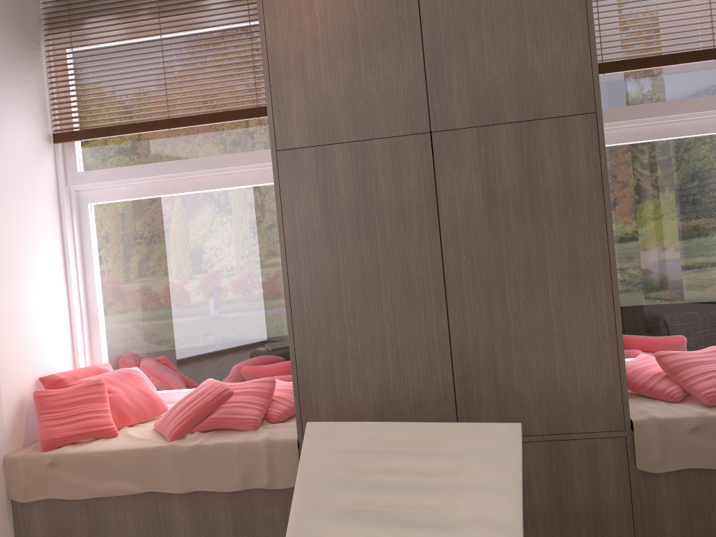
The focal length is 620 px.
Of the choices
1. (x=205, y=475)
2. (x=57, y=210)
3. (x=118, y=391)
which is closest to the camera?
(x=205, y=475)

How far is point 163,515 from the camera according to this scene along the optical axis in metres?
2.83

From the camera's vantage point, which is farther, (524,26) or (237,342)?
(237,342)

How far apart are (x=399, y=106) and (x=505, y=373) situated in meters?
1.22

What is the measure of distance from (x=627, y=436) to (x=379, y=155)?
1.56 meters

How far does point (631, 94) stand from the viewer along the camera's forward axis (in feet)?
10.4

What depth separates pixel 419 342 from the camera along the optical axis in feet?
8.73

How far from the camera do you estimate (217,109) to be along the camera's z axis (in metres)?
3.36

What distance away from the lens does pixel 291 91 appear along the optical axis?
8.92 feet

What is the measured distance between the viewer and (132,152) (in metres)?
3.52

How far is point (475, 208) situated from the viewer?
2623 millimetres

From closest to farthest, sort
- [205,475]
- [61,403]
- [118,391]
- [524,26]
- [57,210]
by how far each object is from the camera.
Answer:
[524,26], [205,475], [61,403], [118,391], [57,210]

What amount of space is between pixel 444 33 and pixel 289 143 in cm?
81

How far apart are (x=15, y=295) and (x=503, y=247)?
237 centimetres

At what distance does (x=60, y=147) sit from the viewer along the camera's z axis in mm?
3521

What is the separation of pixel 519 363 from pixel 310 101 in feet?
4.72

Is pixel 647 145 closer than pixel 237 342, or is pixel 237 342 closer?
pixel 647 145

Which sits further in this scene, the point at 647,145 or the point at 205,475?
the point at 647,145

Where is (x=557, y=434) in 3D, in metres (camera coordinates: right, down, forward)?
(0.84, 0.70, 2.60)

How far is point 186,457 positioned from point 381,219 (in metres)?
1.38

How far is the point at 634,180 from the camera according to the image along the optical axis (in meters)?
3.22

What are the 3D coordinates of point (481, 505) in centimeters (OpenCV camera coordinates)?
(35, 66, 174)

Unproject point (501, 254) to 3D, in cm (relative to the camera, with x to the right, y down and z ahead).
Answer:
(61, -6, 261)
